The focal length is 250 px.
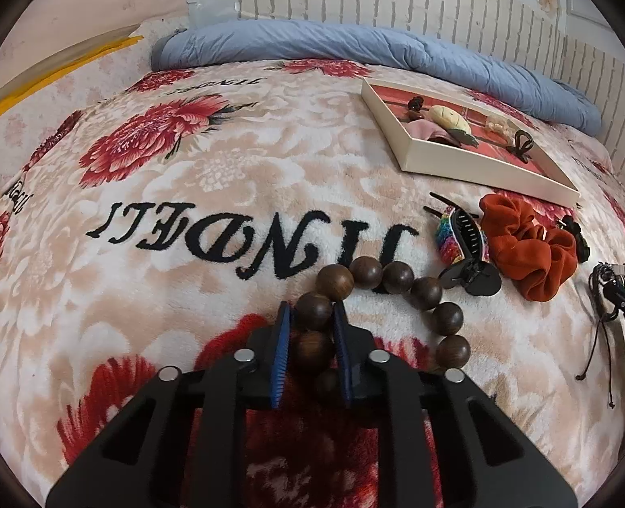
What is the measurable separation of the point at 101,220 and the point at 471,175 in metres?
0.368

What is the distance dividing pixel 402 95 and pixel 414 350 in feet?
1.328

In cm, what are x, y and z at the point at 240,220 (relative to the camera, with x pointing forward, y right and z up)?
(17.1, -5.1, 2.4)

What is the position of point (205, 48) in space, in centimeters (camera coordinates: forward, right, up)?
(58.6, -37.5, 71.4)

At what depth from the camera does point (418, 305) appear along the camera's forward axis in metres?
0.130

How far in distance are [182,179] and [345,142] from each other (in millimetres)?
171

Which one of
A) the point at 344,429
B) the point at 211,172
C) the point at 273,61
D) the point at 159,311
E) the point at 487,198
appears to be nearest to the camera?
the point at 344,429

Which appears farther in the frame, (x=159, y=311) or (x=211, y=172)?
(x=211, y=172)

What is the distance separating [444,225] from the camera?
0.160m

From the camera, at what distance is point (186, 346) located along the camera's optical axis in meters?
0.113

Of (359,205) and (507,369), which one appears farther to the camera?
(359,205)

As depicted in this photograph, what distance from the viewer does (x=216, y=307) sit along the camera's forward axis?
0.129 m

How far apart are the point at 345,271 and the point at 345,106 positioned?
0.289m

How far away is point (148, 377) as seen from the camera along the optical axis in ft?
0.320

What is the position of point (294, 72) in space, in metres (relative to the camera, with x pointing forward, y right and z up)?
(0.480, -0.043, 0.435)

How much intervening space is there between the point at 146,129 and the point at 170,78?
552 millimetres

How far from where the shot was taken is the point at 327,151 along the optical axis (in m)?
0.231

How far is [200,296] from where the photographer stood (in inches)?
5.20

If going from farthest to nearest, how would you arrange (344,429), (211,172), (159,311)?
(211,172) > (159,311) > (344,429)

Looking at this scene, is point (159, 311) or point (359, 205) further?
point (359, 205)

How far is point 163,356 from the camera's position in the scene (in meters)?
0.107

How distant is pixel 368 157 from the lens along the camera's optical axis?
0.227 meters

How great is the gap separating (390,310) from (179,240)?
146mm
